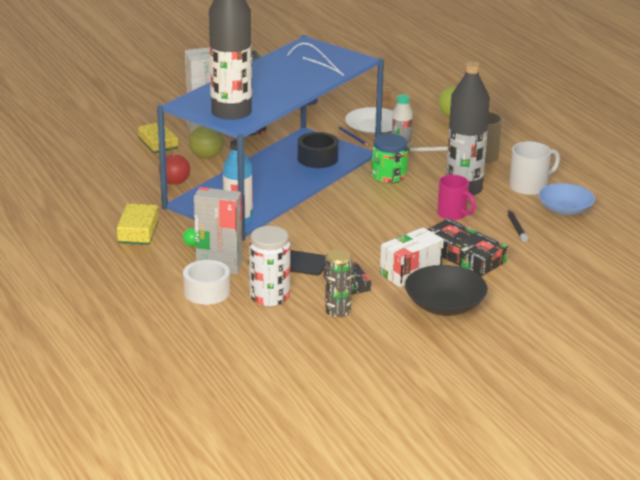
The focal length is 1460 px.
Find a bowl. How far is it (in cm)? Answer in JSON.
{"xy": [566, 198], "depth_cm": 336.8}
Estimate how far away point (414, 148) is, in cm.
357.3
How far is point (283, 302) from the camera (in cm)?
296.9
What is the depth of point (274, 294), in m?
2.947
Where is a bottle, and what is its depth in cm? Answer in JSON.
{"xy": [403, 118], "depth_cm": 354.4}
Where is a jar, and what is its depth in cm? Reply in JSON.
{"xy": [269, 266], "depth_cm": 291.3}
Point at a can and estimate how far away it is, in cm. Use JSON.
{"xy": [338, 283], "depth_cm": 288.9}
